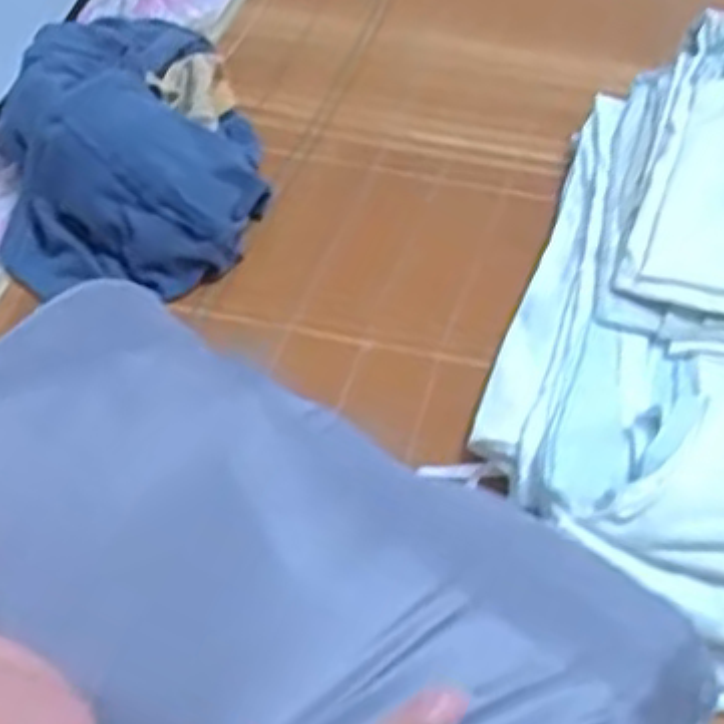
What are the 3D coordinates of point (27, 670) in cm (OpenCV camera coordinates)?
(-12.7, 11.7, 45.6)

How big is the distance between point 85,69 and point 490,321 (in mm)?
352

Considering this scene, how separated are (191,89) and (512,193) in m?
0.265

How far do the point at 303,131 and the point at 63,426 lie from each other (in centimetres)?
44.5

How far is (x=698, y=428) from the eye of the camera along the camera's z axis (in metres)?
0.628

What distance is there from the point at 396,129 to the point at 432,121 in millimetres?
34

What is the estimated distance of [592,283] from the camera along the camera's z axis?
75.6 centimetres

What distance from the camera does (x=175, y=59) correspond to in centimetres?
90.1

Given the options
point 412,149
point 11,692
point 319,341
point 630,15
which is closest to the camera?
point 11,692

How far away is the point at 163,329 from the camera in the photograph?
23.45 inches

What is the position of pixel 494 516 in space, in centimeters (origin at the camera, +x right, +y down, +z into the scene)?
(6.4, 7.4, 55.1)

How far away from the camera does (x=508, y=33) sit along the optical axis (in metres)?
1.033

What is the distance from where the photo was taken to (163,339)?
58.8 cm

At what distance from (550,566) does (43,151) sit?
0.484 m

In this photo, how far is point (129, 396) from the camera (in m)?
0.565

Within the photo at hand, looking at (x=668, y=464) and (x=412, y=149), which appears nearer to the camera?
(x=668, y=464)

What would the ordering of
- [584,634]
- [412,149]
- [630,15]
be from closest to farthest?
[584,634], [412,149], [630,15]

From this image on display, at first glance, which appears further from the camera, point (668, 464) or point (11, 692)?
point (668, 464)

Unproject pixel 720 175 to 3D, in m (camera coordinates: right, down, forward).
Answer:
(0.251, -0.130, 0.764)

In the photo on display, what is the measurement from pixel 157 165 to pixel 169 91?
127 mm

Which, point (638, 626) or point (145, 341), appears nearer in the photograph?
point (638, 626)

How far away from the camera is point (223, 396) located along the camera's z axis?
57.2 centimetres

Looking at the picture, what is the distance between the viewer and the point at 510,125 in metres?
0.940
